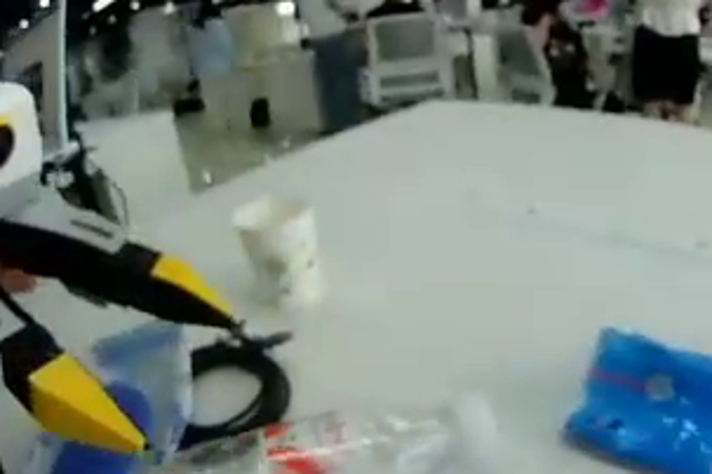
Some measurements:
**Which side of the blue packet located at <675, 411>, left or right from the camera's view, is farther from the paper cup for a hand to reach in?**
right

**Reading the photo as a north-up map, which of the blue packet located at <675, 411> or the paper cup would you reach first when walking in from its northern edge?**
the paper cup

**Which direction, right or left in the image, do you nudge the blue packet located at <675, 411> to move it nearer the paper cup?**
left

